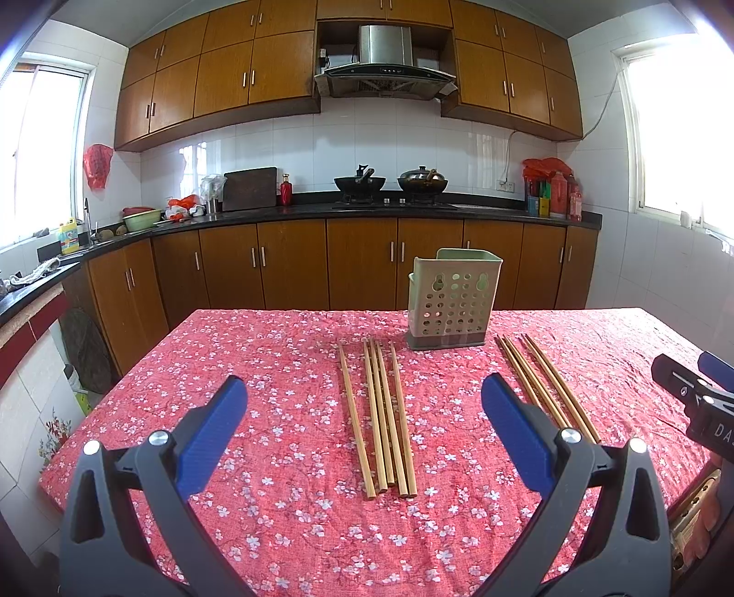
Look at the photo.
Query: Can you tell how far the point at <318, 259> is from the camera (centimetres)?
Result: 149.7 centimetres or so.
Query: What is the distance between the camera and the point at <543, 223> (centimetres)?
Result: It's about 148.0 centimetres away.
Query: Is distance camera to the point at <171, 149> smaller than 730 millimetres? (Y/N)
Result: N
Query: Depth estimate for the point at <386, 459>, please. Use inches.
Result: About 9.2 inches from the camera.
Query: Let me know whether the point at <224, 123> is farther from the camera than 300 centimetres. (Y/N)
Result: N
